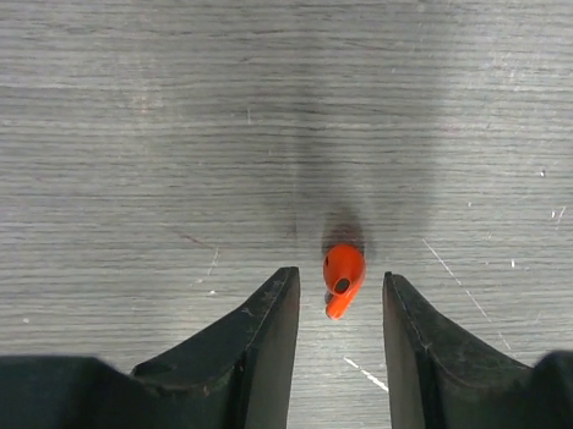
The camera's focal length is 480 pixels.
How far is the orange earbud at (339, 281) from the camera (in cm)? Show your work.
Real size ≈ 1.2 cm
Edges: (325, 281), (363, 281)
Size in the image = 363 - 325 = 38 px
Distance = focal length × real size / size in the image = 480 × 1.2 / 38 = 15.2 cm
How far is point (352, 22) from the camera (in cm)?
11.9
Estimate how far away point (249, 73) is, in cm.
12.4
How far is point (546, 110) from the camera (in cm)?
13.5
